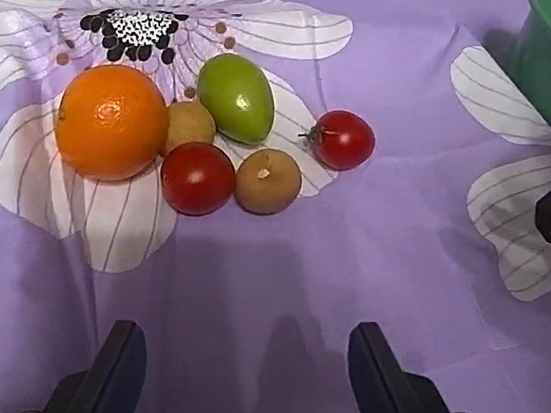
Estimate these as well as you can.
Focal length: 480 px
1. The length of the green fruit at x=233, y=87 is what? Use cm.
about 4.4 cm
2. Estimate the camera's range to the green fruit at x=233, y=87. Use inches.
about 8.1 in
